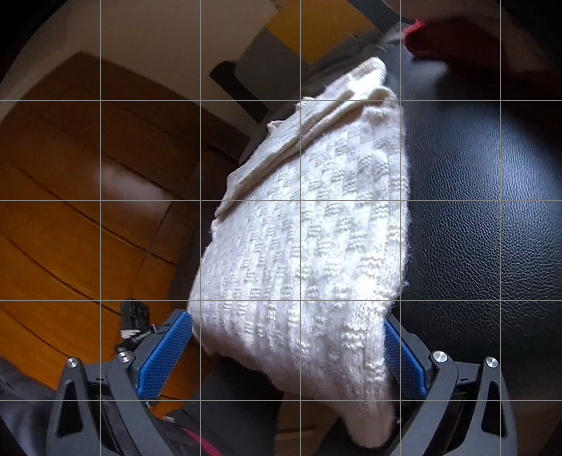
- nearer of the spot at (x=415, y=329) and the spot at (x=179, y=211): the spot at (x=415, y=329)
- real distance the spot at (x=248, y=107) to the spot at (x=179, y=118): 21.5 inches
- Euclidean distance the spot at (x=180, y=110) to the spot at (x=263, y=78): 30.3 inches
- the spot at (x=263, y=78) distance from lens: 36.1 inches
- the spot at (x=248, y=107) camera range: 46.5 inches
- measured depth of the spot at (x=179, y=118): 50.3 inches
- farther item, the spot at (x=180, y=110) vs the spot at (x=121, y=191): the spot at (x=180, y=110)
